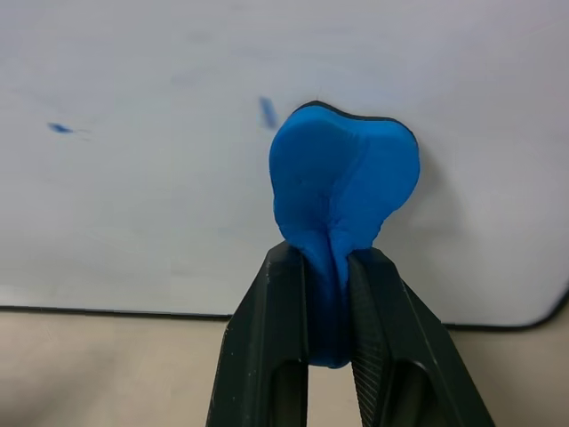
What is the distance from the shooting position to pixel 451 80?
8.1 centimetres

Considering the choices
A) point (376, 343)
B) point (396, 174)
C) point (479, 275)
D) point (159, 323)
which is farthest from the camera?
point (159, 323)

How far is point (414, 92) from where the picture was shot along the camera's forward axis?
3.29 inches

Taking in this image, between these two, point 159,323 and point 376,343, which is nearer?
point 376,343

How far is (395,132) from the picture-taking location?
83 millimetres

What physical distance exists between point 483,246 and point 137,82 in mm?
110

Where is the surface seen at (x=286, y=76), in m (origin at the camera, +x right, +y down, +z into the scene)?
(0.002, -0.033, 0.084)

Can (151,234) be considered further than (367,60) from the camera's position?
Yes

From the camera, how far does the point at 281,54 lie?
80 mm

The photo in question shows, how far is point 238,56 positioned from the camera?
0.08 m

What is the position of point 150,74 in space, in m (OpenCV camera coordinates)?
(-0.032, -0.035, 0.087)

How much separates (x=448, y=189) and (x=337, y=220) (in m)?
0.04

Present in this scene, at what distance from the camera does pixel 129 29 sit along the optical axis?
3.18 inches

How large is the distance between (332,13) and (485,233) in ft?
0.25

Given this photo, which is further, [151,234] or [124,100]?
[151,234]

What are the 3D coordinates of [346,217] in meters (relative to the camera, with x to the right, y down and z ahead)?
(0.016, 0.001, 0.086)

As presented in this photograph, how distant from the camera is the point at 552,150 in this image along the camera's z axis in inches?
3.47

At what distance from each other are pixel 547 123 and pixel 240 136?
0.08 m

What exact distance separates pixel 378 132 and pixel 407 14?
0.081 feet

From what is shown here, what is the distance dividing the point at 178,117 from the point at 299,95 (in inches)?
1.29

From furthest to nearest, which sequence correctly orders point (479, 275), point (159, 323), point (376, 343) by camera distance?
point (159, 323), point (479, 275), point (376, 343)

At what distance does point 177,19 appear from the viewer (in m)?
0.08

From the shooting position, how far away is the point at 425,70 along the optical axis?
0.08 meters
